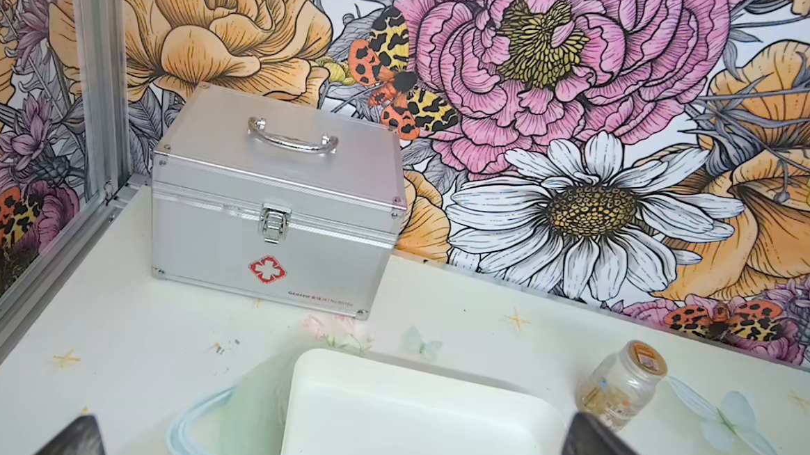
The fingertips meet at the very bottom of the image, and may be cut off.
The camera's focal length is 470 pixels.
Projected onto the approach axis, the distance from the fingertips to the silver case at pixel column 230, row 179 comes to 34.3 centimetres.
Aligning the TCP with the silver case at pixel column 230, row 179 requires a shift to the left.
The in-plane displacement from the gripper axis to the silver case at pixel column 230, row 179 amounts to 10.6 centimetres left and 11.7 centimetres down.
